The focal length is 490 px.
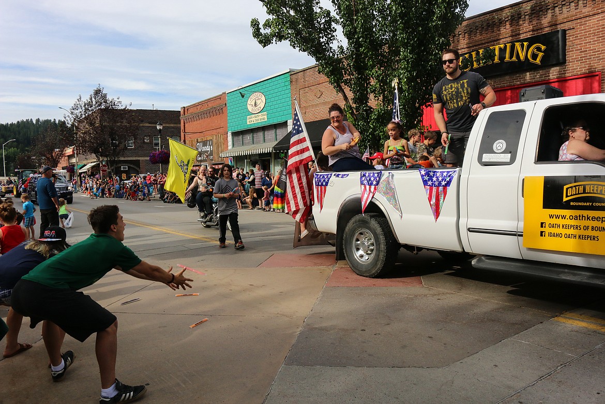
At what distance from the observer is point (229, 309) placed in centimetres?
557

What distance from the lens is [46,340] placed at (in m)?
3.86

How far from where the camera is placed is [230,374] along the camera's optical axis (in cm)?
384

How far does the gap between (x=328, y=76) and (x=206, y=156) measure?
462 centimetres

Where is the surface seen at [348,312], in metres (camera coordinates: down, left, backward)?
(1.19, -0.49, -5.21)

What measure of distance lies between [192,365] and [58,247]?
169cm

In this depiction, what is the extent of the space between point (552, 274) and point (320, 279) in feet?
10.1

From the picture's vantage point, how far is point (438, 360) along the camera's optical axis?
12.8 ft

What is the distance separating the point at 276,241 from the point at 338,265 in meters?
3.24

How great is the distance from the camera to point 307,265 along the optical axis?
308 inches

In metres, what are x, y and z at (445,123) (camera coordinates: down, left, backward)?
(-1.07, -1.94, -6.58)

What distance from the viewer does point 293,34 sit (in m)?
14.4

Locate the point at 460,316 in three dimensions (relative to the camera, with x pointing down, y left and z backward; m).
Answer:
(1.17, -1.62, -4.95)

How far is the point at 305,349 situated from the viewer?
4.23m

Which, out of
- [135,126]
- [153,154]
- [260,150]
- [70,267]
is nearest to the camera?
[70,267]

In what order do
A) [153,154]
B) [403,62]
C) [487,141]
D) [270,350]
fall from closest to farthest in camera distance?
[270,350]
[487,141]
[403,62]
[153,154]

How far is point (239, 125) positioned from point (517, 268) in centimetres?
2909

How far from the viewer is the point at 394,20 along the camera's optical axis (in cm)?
1346

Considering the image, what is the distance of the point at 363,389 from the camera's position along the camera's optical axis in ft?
11.3

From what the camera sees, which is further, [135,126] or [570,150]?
[135,126]

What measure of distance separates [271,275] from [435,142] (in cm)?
389
